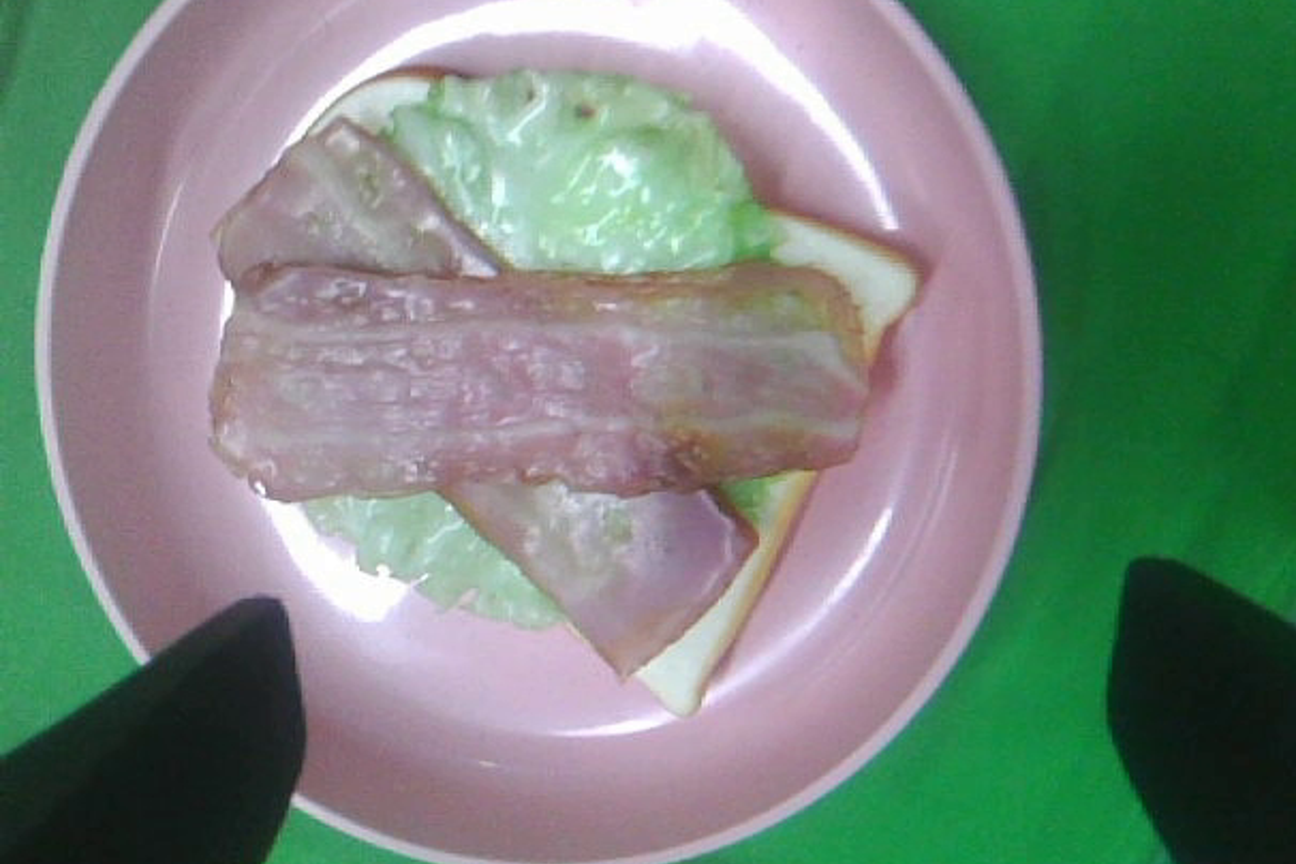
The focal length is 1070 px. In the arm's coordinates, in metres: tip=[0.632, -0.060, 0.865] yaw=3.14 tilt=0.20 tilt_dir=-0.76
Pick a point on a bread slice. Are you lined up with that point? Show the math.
Bread slice: at (877, 276)
Spot straight below the gripper: (747, 423)
Gap right in the picture: about 0.026 m
Gap up in the picture: about 0.030 m
Picture right, in the arm's axes = (cos(yaw), sin(yaw)) = (cos(3.14), sin(3.14)) = (-1.000, 0.002)
Picture up, in the arm's axes = (-sin(yaw), cos(yaw)) = (-0.002, -1.000)
Move = gap right * picture right + gap up * picture up = 0.026 * (-1.000, 0.002) + 0.030 * (-0.002, -1.000) = (-0.026, -0.030) m
Target = tip + move = (0.632, -0.060) + (-0.026, -0.030) = (0.606, -0.090) m
Distance to move = sqrt((-0.026)^2 + (-0.030)^2) = 0.040 m
Lined up (within 0.02 m)? 0.040 >= 0.02, so no
